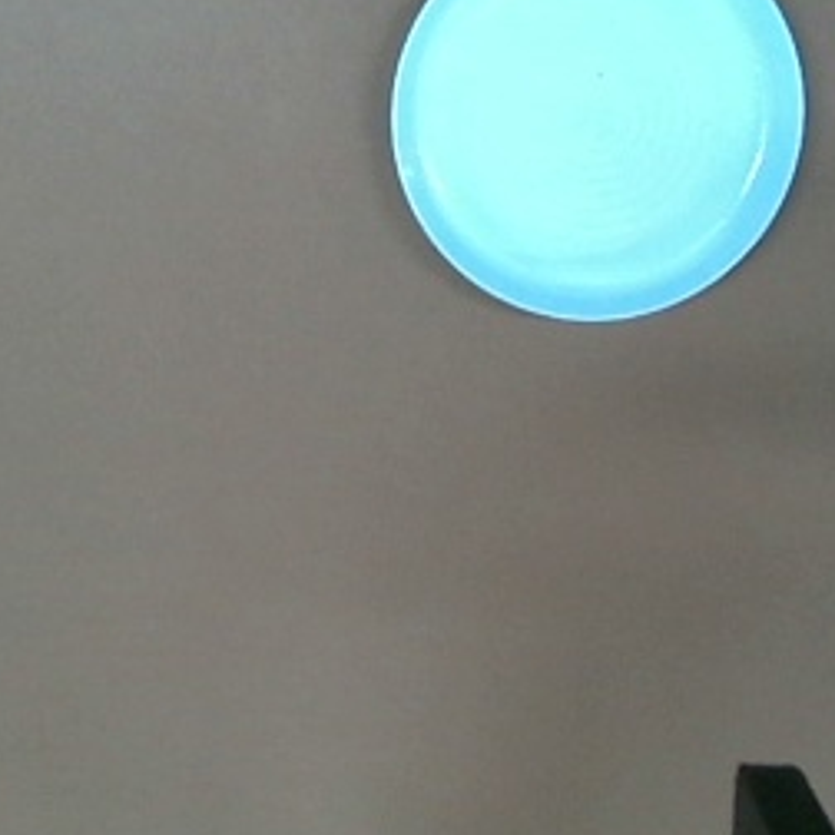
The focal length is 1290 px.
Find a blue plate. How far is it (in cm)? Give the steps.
Pixel: (598, 81)
Endpoints: (392, 114), (803, 114)
Size in the image = 803 - 392 = 411 px
Physical size ≈ 18.6 cm
Depth = focal length · physical size / size in the image = 1290 · 18.6 / 411 = 58.4 cm
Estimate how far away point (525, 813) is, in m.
0.69
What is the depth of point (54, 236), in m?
0.62
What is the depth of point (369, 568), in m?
0.66
